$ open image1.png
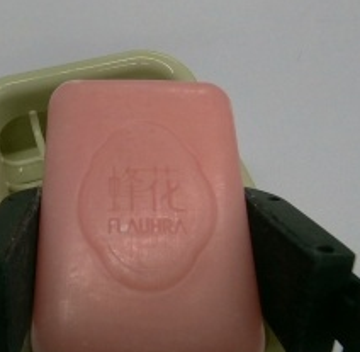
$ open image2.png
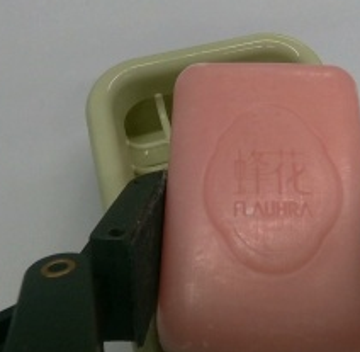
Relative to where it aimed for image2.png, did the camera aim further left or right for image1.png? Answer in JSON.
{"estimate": "right"}
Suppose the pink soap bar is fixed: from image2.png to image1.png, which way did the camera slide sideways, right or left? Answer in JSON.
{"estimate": "right"}
